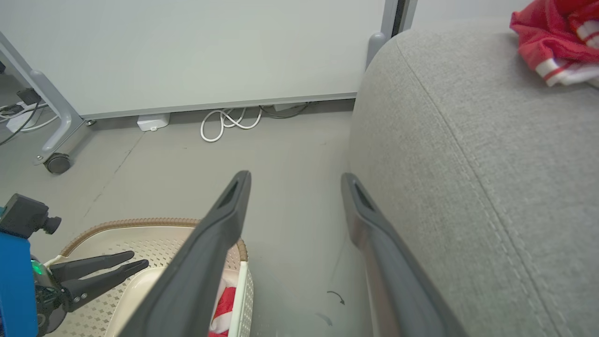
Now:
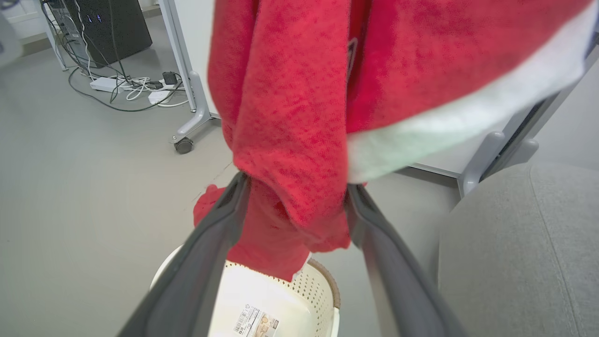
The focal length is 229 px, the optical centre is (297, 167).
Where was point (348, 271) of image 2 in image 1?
[276, 223]
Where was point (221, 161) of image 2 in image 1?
[111, 165]
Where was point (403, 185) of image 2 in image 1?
[313, 122]
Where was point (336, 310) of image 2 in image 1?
[243, 263]
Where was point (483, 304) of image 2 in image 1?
[380, 185]
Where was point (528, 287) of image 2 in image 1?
[409, 141]
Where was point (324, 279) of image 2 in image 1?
hidden
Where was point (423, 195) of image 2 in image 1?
[336, 125]
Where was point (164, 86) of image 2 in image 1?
[24, 108]
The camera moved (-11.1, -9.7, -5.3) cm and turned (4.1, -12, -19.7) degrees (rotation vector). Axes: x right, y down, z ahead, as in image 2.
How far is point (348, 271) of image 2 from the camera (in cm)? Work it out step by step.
In image 1: (276, 223)
Lens distortion: small
With the camera's turn undone = (276, 223) rotated by (-4.1, 12, 19.7) degrees = (302, 238)
Shift in x = 302 − 348 = -46 px
Pixels from centre = 302 − 297 = 5 px
Depth = (focal length × move right − pixels from centre × move ahead) / shift = (229 × (-11.1) − 5 × (-5.3)) / (-46) = (-2541.9 − (-26.5)) / (-46) = -2515.4 / (-46) = 54.7 cm
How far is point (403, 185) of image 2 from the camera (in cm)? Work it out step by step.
In image 1: (313, 122)
Lens distortion: small
With the camera's turn undone = (313, 122) rotated by (-4.1, 12, 19.7) degrees = (373, 154)
Shift in y = 154 − 185 = -31 px
Pixels from centre = 154 − 167 = -13 px
Depth = (focal length × move down − pixels from centre × move ahead) / shift = (229 × (-9.7) − (-13) × (-5.3)) / (-31) = (-2221.3 − 68.9) / (-31) = -2290.2 / (-31) = 73.9 cm
